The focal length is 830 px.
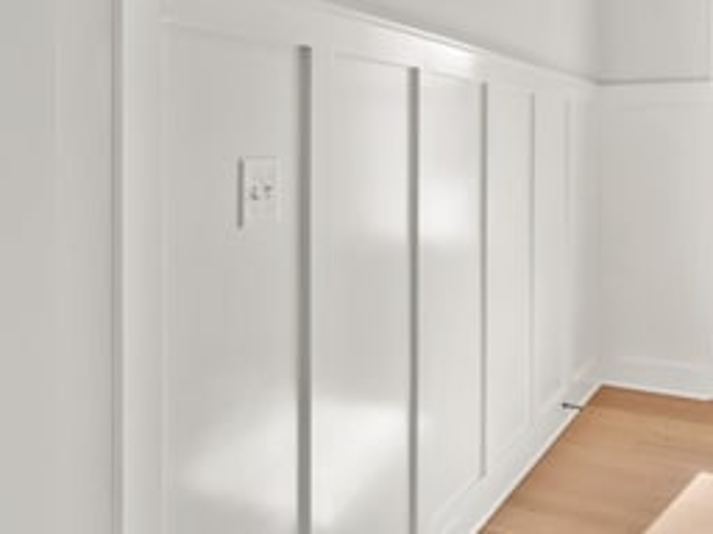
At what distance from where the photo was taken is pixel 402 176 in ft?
6.65

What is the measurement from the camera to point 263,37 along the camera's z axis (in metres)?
1.46

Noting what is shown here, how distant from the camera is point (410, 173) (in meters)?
2.06

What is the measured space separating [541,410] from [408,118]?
64.9 inches

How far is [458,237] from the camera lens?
238cm

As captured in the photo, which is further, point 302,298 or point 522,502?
point 522,502

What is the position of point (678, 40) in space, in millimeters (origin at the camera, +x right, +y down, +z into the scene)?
(1484, -1071, 3896)

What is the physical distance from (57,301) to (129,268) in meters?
0.13

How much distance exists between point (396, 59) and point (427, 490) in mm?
1110

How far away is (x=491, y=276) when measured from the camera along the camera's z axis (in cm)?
265

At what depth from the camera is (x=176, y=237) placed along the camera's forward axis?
134 centimetres

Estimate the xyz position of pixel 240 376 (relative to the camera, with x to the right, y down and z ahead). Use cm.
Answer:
(-21, 19, 152)

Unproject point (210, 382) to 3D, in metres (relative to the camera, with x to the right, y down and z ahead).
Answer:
(-0.25, 0.19, 1.45)

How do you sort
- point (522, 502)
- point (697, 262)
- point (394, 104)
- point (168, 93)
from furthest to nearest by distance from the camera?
point (697, 262), point (522, 502), point (394, 104), point (168, 93)

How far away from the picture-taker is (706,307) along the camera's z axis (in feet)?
13.1

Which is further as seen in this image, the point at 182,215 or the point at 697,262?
the point at 697,262

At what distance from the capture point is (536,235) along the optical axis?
122 inches

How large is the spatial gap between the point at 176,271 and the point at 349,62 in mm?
660

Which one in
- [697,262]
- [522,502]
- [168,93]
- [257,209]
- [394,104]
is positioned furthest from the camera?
[697,262]

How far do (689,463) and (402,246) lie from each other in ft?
5.95

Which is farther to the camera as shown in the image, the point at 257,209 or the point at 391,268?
the point at 391,268

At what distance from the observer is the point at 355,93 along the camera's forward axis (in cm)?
178

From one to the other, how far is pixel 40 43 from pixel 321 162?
0.59 meters
